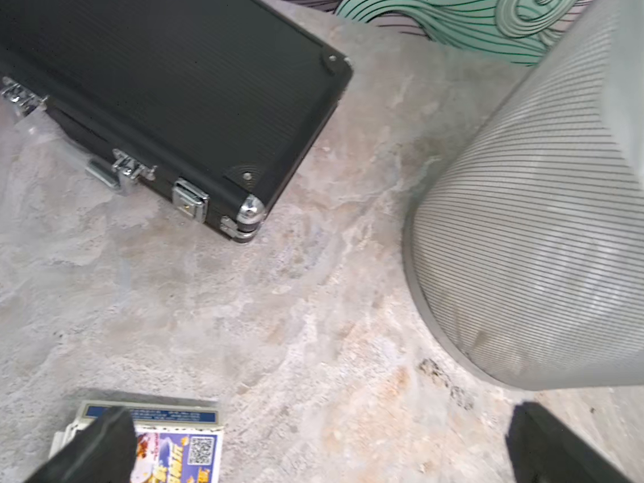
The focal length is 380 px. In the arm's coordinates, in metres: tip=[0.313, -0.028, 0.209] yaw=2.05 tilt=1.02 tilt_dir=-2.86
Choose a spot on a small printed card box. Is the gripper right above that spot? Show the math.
Small printed card box: at (173, 466)
Going straight down, the gripper lands at: (231, 429)
Error right in the picture ≈ -0.036 m
Error up in the picture ≈ -0.019 m
Picture right, in the arm's axes = (cos(yaw), sin(yaw)) = (cos(2.05), sin(2.05)) = (-0.461, 0.887)
Picture up, in the arm's axes = (-sin(yaw), cos(yaw)) = (-0.887, -0.461)
Move = error right × picture right + error up × picture up = -0.036 × (-0.461, 0.887) + (-0.019) × (-0.887, -0.461) = (0.033, -0.023) m
Target = tip + move = (0.313, -0.028) + (0.033, -0.023) = (0.346, -0.051) m
Distance to move = √(0.033² + (-0.023)²) = 0.040 m
Lined up (within 0.02 m)? 0.040 ≥ 0.02, so no
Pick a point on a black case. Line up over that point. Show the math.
Black case: at (138, 47)
Going straight down, the gripper lands at: (231, 429)
Error right in the picture ≈ -0.110 m
Error up in the picture ≈ 0.250 m
Picture right, in the arm's axes = (cos(yaw), sin(yaw)) = (cos(2.05), sin(2.05)) = (-0.461, 0.887)
Picture up, in the arm's axes = (-sin(yaw), cos(yaw)) = (-0.887, -0.461)
Move = error right × picture right + error up × picture up = -0.110 × (-0.461, 0.887) + 0.250 × (-0.887, -0.461) = (-0.171, -0.213) m
Target = tip + move = (0.313, -0.028) + (-0.171, -0.213) = (0.142, -0.241) m
Distance to move = √((-0.171)² + (-0.213)²) = 0.273 m
Lined up to begin with (within 0.02 m)? 0.273 ≥ 0.02, so no
